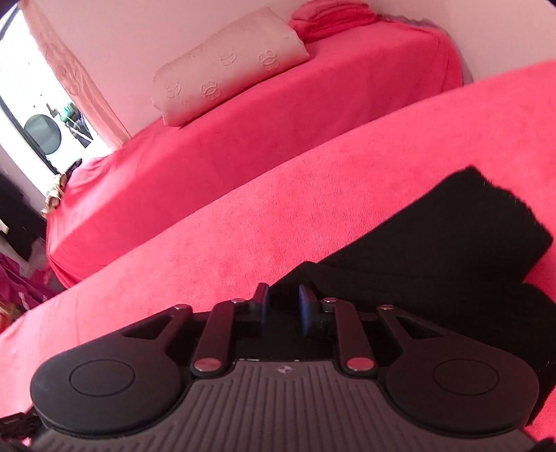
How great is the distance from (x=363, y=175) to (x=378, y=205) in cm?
3.9

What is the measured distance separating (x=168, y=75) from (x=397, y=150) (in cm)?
73.8

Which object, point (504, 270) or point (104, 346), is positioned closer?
point (104, 346)

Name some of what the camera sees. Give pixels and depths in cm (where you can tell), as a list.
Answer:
- pale pink pillow (229, 66): 61.7 cm
- doorway (42, 122)
- pants (452, 243): 13.5 cm

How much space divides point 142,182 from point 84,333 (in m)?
0.51

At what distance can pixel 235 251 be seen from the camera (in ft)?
0.77

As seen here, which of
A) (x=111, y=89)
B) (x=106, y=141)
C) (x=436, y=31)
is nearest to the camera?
(x=436, y=31)

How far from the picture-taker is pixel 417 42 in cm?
51.5

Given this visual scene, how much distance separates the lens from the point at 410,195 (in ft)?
0.60

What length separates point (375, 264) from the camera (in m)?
0.14

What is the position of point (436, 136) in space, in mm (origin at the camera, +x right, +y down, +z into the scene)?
(143, -84, 206)

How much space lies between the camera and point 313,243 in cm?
20.1

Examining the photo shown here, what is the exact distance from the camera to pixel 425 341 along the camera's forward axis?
6.1cm

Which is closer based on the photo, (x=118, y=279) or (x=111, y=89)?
(x=118, y=279)

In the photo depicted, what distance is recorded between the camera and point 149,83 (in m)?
1.06

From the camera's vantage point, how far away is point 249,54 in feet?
1.98

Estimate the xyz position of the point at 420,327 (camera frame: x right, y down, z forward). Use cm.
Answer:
(4.5, 3.4, 7.2)

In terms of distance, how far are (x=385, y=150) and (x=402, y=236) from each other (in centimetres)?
10.5
